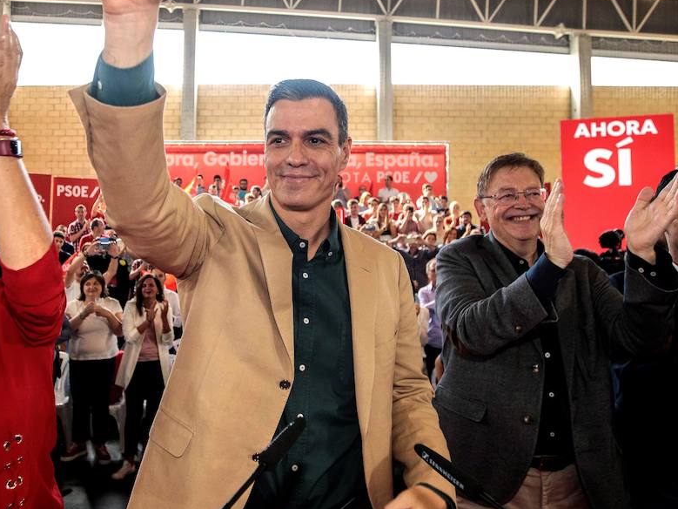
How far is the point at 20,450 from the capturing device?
1.49 m

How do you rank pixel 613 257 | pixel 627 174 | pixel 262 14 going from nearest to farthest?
pixel 613 257 < pixel 627 174 < pixel 262 14

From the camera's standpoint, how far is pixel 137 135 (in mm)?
1036

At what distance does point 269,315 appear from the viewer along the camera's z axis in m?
1.39

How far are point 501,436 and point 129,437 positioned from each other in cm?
364

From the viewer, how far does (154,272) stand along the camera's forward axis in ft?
19.6

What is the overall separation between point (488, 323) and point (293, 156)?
3.27ft

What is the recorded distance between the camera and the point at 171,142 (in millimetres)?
11381

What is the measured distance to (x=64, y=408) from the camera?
5.21 meters

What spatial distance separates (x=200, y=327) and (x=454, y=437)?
51.0 inches

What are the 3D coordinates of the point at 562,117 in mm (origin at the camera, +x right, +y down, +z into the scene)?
(4832, -3037, 15011)

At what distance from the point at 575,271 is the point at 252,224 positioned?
1458 mm

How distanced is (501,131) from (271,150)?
14201 mm

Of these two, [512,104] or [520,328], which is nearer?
[520,328]

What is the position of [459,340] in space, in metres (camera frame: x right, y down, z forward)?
(0.40, 0.28, 2.31)

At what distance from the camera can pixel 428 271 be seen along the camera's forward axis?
598cm

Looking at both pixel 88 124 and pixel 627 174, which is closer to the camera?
pixel 88 124

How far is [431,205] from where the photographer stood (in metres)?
11.1

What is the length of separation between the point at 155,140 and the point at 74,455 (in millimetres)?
4709

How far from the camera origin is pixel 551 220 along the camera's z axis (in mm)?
2067

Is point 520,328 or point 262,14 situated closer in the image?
point 520,328

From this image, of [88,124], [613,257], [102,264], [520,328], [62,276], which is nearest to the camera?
[88,124]

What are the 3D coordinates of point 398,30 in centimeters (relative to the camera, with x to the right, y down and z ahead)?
(128, -491, 1439)
